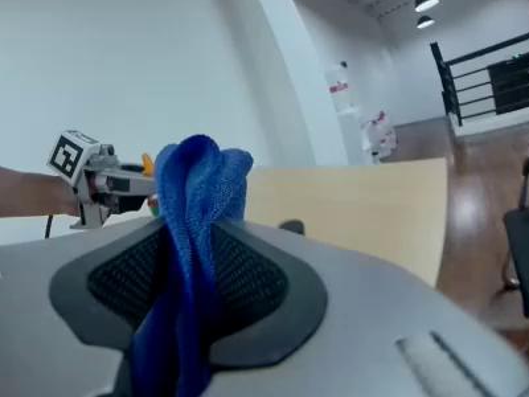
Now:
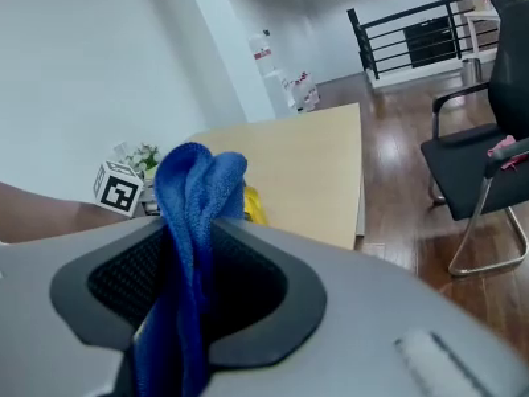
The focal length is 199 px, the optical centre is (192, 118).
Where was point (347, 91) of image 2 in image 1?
[427, 138]
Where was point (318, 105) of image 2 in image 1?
[394, 151]
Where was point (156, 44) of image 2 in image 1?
[227, 69]
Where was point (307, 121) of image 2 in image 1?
[385, 173]
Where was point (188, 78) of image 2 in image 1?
[256, 107]
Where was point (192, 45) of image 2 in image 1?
[264, 73]
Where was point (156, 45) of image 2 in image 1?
[227, 70]
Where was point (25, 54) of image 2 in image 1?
[100, 65]
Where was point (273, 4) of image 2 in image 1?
[351, 34]
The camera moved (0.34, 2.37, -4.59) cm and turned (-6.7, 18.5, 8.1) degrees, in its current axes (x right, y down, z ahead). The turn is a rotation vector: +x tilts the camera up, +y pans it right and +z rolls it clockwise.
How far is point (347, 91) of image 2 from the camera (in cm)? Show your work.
In image 1: (427, 138)
Lens distortion: too large to triangulate
Depth by eye ≈ 294.4 cm
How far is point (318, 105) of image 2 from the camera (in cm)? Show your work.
In image 1: (394, 151)
Lens distortion: too large to triangulate
Depth by eye ≈ 303.2 cm
